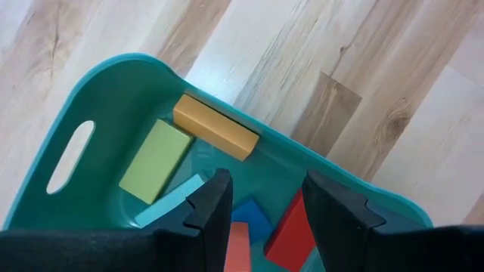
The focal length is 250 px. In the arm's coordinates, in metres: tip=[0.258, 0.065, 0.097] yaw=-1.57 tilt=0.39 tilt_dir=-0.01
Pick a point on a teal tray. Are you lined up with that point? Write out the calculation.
Teal tray: at (99, 98)
Going straight down, the gripper lands at: (256, 167)
Gap right in the picture: about -0.089 m
Gap up in the picture: about 0.042 m
Picture right, in the arm's axes = (cos(yaw), sin(yaw)) = (cos(-1.57), sin(-1.57)) = (0.001, -1.000)
Picture up, in the arm's axes = (-sin(yaw), cos(yaw)) = (1.000, 0.001)
Move = gap right * picture right + gap up * picture up = -0.089 * (0.001, -1.000) + 0.042 * (1.000, 0.001) = (0.042, 0.089) m
Goal = tip + move = (0.258, 0.065) + (0.042, 0.089) = (0.300, 0.154) m
Length of the move = sqrt(0.042^2 + 0.089^2) = 0.098 m
Lined up (within 0.02 m)? 0.098 >= 0.02, so no
